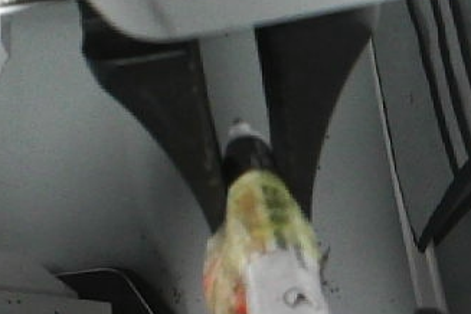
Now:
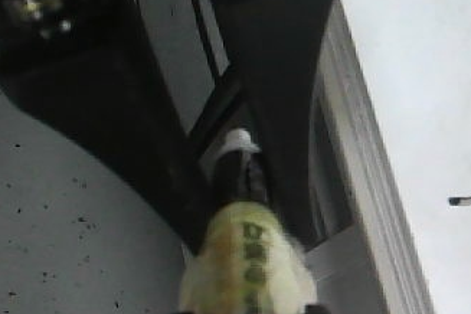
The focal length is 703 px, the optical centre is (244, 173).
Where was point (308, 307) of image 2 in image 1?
on the gripper
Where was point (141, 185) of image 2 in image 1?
moved
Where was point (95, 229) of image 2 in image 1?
[338, 293]
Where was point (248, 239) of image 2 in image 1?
moved
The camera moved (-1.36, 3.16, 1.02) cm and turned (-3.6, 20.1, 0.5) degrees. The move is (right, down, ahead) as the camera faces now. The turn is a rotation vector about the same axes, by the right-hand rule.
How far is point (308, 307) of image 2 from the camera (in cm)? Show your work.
In image 1: it moves with the camera, so can't triangulate
Depth by eye ≈ 11.2 cm
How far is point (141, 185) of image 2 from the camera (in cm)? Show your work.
In image 1: it moved, so can't triangulate
Depth by eye ≈ 14.0 cm
